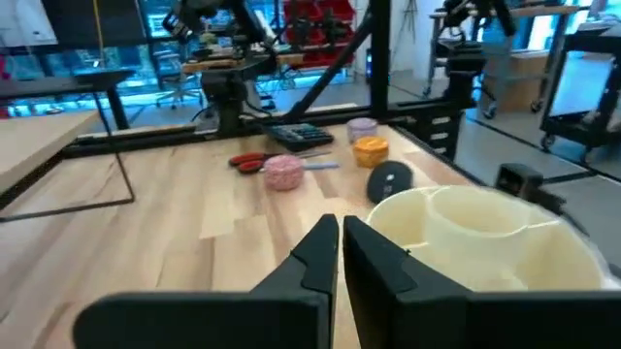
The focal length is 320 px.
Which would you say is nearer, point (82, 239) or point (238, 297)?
point (238, 297)

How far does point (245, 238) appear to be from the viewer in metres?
0.392

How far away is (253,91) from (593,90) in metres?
3.016

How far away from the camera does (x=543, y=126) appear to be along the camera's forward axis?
2.279 metres

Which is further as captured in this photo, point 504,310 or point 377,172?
point 377,172

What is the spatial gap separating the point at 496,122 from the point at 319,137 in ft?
8.980

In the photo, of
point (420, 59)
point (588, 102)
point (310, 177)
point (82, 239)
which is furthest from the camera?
point (420, 59)

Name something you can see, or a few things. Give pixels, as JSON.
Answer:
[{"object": "cream divided tray", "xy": [485, 233]}]

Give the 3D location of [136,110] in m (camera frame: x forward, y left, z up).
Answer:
(3.288, 1.861, 0.705)

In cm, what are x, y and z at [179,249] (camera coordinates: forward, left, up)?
(37.9, 16.1, -8.8)

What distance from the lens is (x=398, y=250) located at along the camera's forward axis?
77 mm

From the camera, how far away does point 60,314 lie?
0.294m

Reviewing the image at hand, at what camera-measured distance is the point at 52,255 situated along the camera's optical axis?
384 millimetres

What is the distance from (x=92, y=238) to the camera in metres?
0.410

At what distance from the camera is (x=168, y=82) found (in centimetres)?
336.3

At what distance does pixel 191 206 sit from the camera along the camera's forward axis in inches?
18.55

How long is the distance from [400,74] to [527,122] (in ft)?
5.375

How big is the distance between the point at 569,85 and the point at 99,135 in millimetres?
3271
